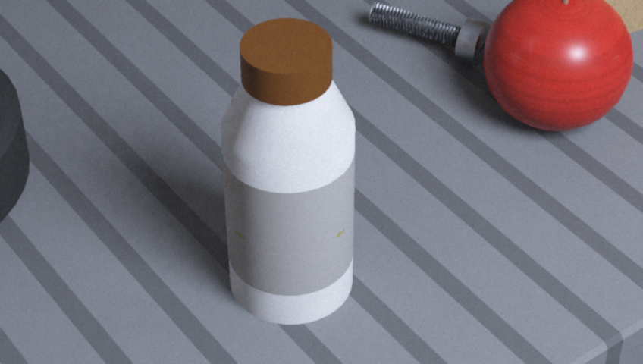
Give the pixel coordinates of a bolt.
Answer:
(436, 30)

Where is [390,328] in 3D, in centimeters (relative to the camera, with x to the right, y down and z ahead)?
(2.5, 5.3, 52.3)

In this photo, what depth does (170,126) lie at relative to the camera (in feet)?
1.99

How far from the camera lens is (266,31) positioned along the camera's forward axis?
1.559ft

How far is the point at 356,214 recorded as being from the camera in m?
0.57

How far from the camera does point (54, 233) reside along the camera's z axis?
560mm

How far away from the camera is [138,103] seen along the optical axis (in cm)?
61.9

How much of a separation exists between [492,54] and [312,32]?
0.431 feet

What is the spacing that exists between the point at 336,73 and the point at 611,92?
123 mm

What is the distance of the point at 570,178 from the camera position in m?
0.58

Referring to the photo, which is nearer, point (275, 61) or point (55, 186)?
point (275, 61)

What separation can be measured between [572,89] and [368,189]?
8.9 cm

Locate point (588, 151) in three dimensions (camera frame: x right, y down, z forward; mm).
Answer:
(109, -13, 595)

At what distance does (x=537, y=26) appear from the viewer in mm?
571

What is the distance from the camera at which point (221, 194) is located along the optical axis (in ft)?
1.89

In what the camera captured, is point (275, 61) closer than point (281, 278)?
Yes

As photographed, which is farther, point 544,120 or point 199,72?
point 199,72

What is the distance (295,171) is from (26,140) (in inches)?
5.94
